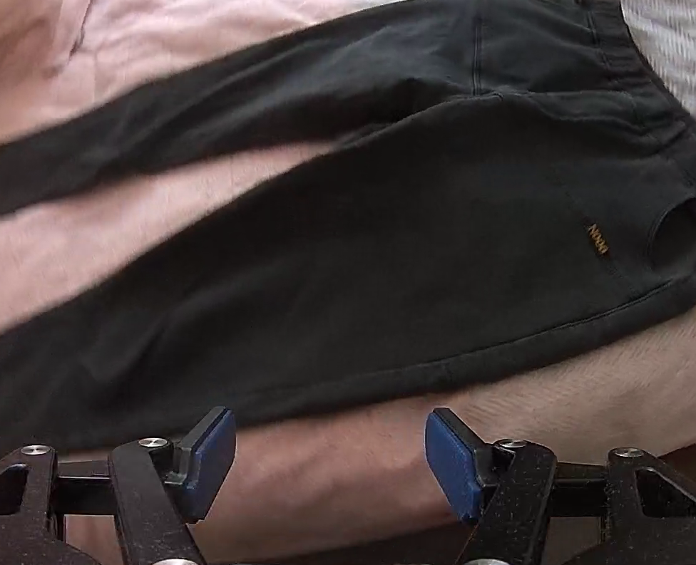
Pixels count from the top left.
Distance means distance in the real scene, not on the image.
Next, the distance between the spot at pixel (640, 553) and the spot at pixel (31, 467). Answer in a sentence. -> A string stretched from the spot at pixel (640, 553) to the spot at pixel (31, 467) would measure 9.5 centimeters.
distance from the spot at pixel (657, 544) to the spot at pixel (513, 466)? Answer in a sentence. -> The vector from the spot at pixel (657, 544) to the spot at pixel (513, 466) has a length of 3.1 centimeters.
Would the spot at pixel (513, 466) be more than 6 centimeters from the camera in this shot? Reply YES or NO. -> YES
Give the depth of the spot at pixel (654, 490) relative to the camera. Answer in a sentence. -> The spot at pixel (654, 490) is at a depth of 7.5 centimeters.
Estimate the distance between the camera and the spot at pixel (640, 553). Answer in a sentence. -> The estimated depth of the spot at pixel (640, 553) from the camera is 5.6 centimeters.
